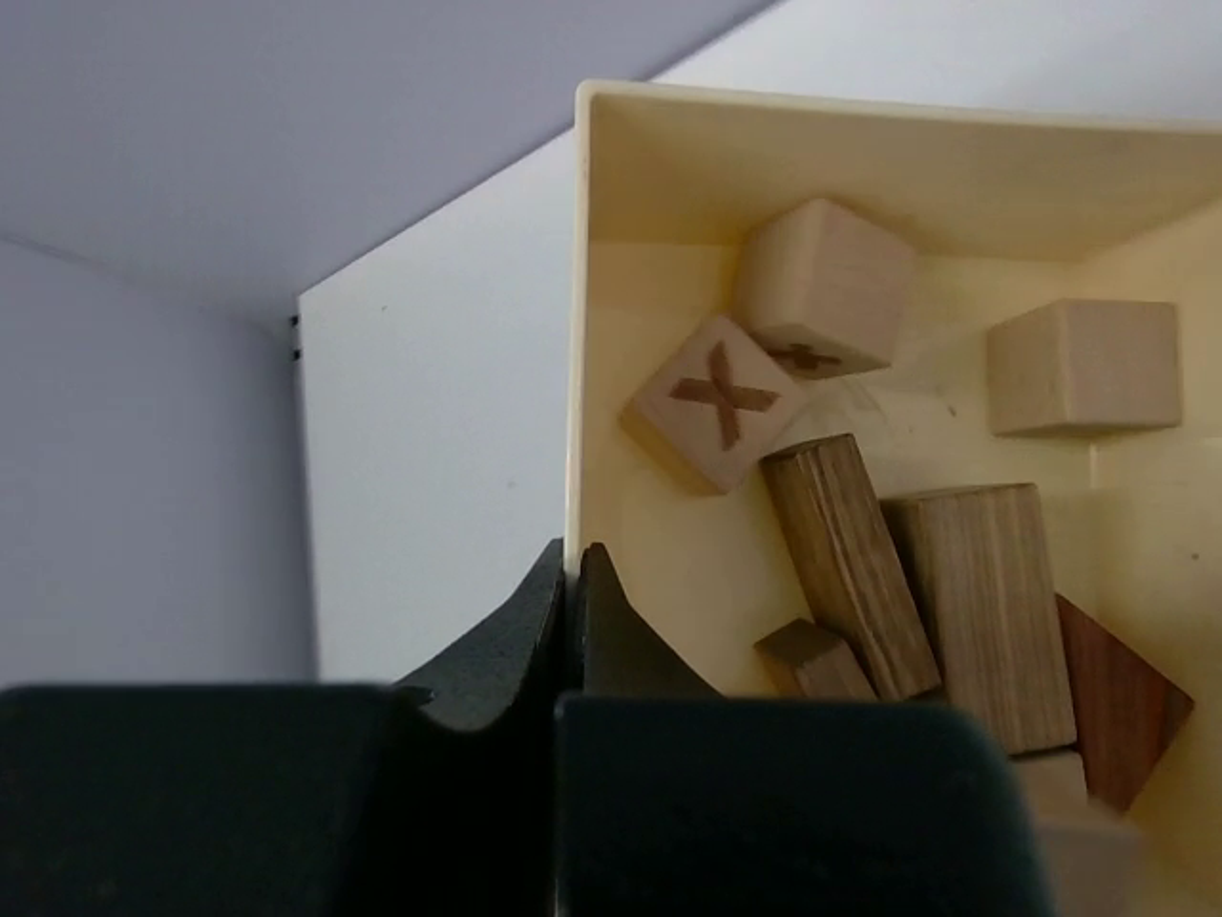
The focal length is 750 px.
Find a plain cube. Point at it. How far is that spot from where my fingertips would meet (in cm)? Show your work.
Where the fingertips would meet: pixel (578, 552), depth ≈ 14.9 cm
Plain cube: pixel (1079, 367), depth ≈ 17.2 cm
Forward = object depth - fingertip depth = 17.2 - 14.9 = 2.3 cm
Right of the fingertips ≈ 11.5 cm
Down from the fingertips ≈ -4.0 cm
Total distance = sqrt(forward^2 + right^2 + down^2) = sqrt(2.3^2 + 11.5^2 + (-4.0)^2) = 12.4 cm
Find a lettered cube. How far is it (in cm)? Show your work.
Location: (718, 402)
Edge pixels: (672, 355), (768, 448)
Span in pixels = sqrt((768 - 672)^2 + (448 - 355)^2) = 134 px
Physical span ≈ 3.1 cm
Distance from the camera = focal length * physical span / span in pixels = 750 * 3.1 / 134 = 17.4 cm
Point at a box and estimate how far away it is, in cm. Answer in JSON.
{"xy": [1024, 214], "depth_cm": 17.4}
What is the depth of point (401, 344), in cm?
49.8
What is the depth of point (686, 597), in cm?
19.0
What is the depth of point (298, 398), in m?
0.595
